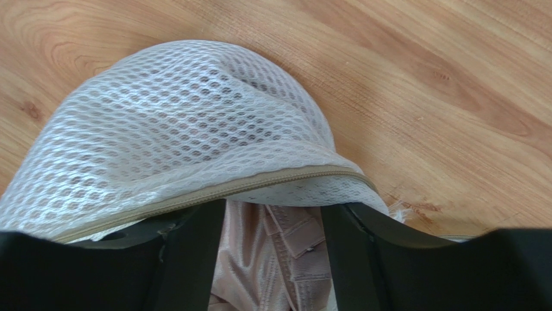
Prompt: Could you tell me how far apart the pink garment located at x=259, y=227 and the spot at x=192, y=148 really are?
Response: 6.9 centimeters.

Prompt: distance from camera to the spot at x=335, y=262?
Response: 11.2 centimeters.

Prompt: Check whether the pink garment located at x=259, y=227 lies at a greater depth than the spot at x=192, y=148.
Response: Yep.

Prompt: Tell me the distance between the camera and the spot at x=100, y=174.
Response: 9.6 centimeters.

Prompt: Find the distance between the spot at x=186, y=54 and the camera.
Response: 12.7 centimeters.

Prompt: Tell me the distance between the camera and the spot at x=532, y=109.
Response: 13.5 centimeters.

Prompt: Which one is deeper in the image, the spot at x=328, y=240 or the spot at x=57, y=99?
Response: The spot at x=57, y=99.

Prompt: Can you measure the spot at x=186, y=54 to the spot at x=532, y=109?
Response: 16.8 centimeters.

